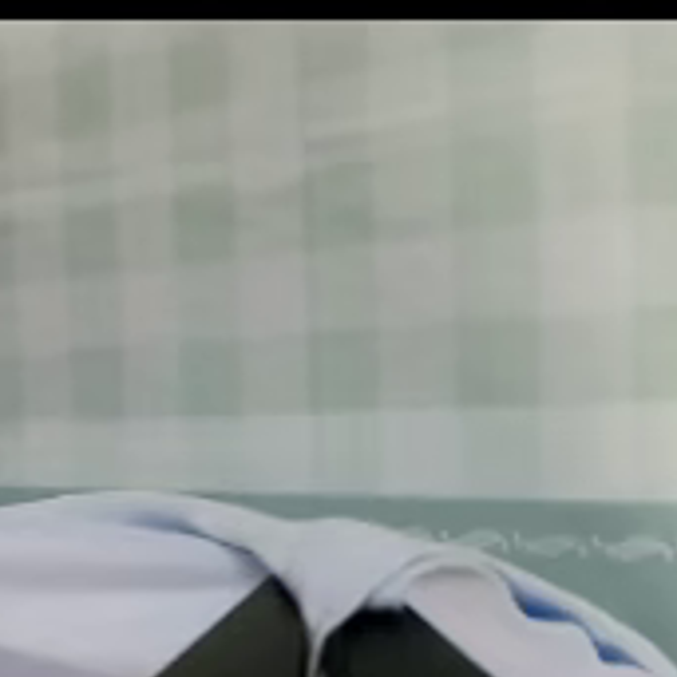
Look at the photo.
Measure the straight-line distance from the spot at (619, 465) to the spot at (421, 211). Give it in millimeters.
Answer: approx 149 millimeters
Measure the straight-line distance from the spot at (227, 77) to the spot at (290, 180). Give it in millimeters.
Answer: approx 68 millimeters
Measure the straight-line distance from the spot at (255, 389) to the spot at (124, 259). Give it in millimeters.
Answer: approx 113 millimeters
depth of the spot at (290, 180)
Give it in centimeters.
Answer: Depth: 47.1 centimeters.
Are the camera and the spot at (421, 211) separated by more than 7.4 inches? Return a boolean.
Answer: True
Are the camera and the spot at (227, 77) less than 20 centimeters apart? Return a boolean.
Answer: False
